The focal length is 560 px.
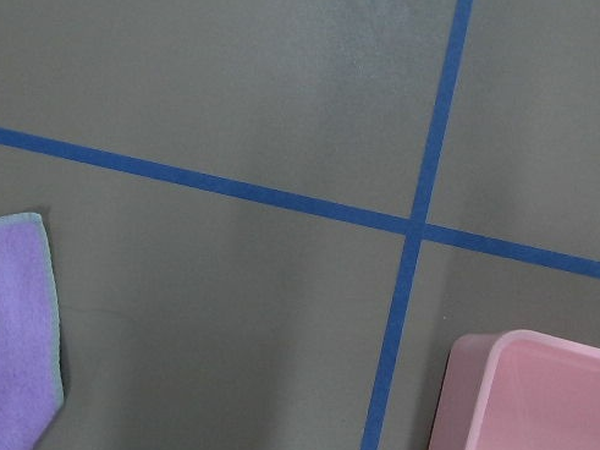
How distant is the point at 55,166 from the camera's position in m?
0.359

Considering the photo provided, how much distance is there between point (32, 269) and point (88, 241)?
0.037m

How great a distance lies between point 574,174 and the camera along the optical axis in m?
0.347

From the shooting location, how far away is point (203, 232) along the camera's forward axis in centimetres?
35.1

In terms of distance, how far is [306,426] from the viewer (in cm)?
33.6

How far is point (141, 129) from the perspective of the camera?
36.0 cm

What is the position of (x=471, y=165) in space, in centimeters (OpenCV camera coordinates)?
(10.7, -3.7, 35.0)

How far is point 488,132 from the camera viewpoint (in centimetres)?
35.2

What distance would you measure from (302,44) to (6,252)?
22.5cm

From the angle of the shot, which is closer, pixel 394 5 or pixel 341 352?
pixel 341 352

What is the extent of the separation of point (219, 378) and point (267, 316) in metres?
0.047

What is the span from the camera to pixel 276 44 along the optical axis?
363 millimetres

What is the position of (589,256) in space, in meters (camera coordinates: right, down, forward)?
(0.178, 0.019, 0.341)

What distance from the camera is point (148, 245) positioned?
13.85 inches

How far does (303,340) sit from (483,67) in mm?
205

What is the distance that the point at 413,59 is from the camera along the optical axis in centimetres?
35.9

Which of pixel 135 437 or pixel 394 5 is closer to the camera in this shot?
pixel 135 437

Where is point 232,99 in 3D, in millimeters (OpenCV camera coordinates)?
(-42, -79, 360)

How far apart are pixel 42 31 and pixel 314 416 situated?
29.7 cm

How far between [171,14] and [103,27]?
0.045m
